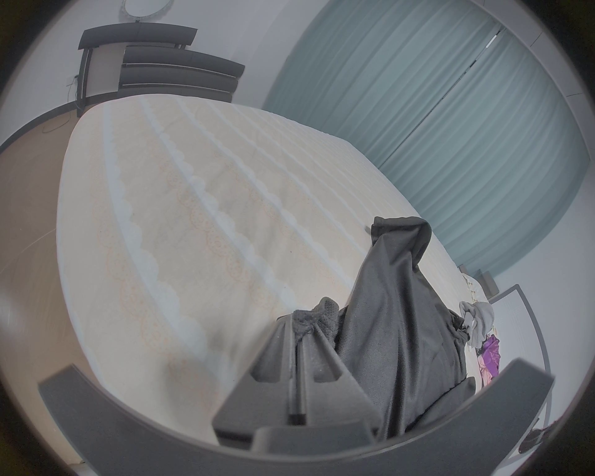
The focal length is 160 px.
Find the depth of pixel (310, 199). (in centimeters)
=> Approx. 25 centimeters
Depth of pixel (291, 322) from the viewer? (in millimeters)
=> Approx. 83 millimeters
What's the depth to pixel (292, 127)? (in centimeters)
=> Approx. 49 centimeters
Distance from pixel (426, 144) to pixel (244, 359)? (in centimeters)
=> Approx. 171 centimeters
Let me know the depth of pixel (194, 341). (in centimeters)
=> Approx. 8 centimeters
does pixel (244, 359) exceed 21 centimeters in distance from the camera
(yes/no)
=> No
